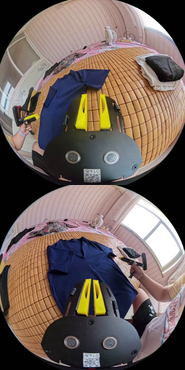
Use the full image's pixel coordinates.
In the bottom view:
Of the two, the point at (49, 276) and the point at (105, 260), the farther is the point at (105, 260).
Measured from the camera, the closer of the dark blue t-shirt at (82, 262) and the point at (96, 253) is the dark blue t-shirt at (82, 262).
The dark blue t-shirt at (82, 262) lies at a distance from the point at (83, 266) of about 1.1 inches.
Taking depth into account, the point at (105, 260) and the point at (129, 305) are 12.3 inches apart.
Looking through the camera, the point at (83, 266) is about 9.8 inches away.
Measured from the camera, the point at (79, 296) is 3.1 inches away.
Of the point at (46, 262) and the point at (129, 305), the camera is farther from the point at (129, 305).
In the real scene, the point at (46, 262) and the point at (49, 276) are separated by 3.3 inches, point to point.
